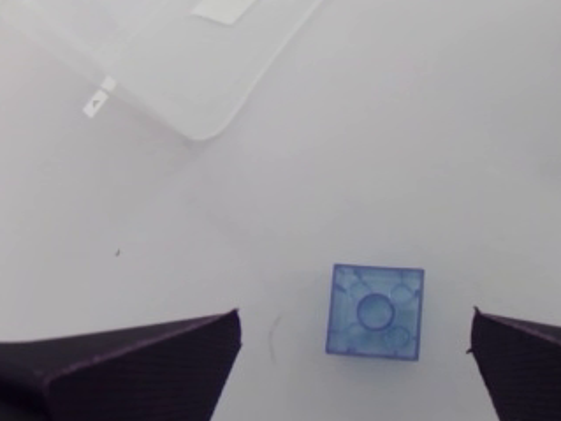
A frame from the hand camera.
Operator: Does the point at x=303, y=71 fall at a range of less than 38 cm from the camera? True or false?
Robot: true
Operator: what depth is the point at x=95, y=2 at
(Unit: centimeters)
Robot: 28.4
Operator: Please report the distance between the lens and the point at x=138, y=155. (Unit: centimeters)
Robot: 20.8
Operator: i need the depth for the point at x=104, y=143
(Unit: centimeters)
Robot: 22.1
